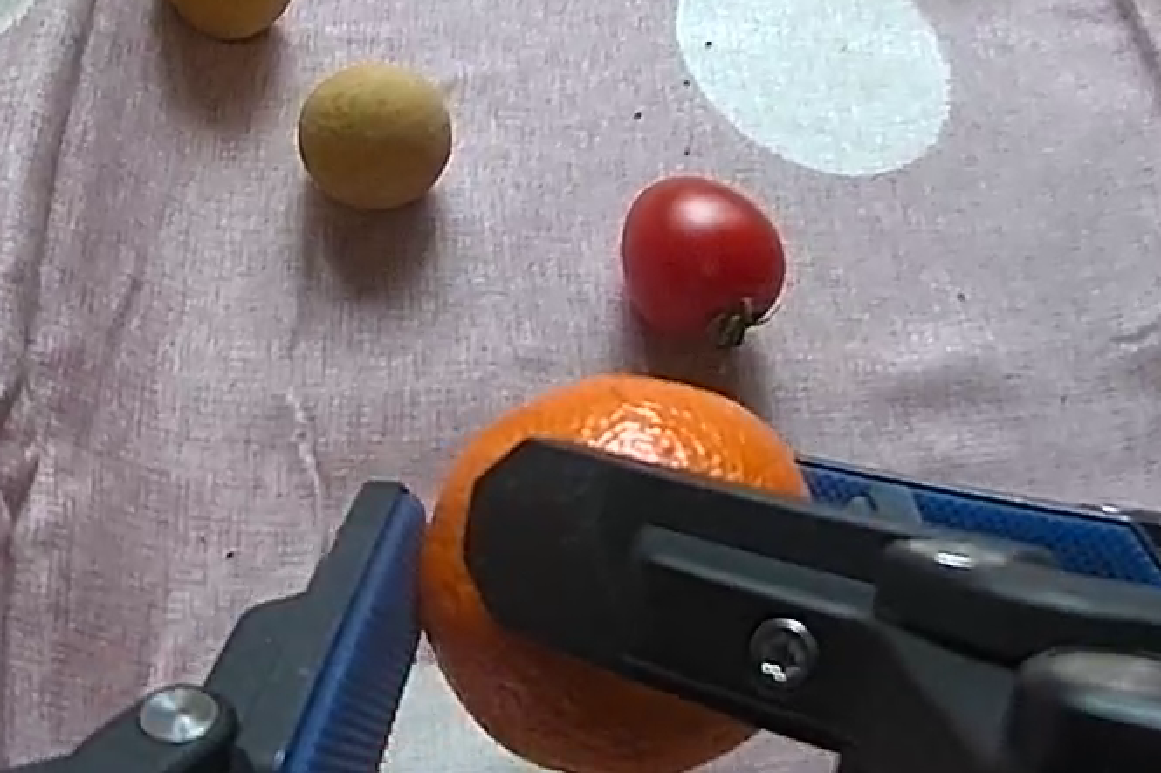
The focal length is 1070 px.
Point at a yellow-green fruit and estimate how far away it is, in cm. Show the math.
Pixel: (372, 121)
Opposite edges: (297, 136), (451, 136)
Apparent span = 451 - 297 = 154 px
Physical span ~ 2.6 cm
Distance from the camera = focal length * physical span / apparent span = 1070 * 2.6 / 154 = 18.1 cm
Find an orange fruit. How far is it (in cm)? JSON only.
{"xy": [577, 719], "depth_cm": 9.7}
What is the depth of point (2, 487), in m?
0.119
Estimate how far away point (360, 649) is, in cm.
8.8
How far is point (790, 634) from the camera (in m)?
0.070
